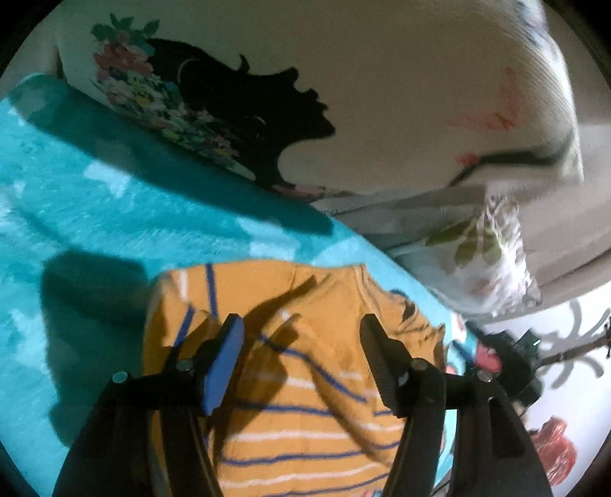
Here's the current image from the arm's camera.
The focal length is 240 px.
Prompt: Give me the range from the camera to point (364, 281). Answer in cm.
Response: Its depth is about 25.3 cm.

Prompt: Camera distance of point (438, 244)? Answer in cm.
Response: The camera is 28.9 cm from point (438, 244).

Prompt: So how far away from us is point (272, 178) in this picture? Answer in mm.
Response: The camera is 174 mm from point (272, 178).

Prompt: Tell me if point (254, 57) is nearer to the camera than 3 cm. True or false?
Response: False

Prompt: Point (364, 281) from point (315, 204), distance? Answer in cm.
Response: Approximately 10.2 cm.

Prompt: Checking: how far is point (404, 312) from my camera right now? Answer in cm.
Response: I'd say 31.0 cm.

